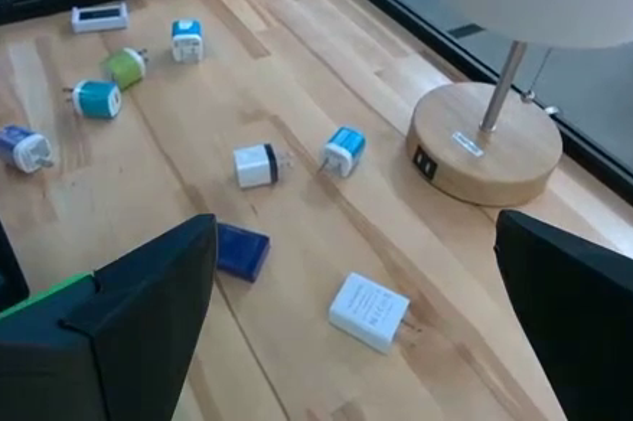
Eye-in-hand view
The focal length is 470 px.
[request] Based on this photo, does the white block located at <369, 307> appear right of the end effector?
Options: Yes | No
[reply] Yes
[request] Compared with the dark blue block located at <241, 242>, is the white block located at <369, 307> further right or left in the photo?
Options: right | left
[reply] right
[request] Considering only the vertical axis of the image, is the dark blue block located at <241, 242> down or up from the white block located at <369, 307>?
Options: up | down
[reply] up
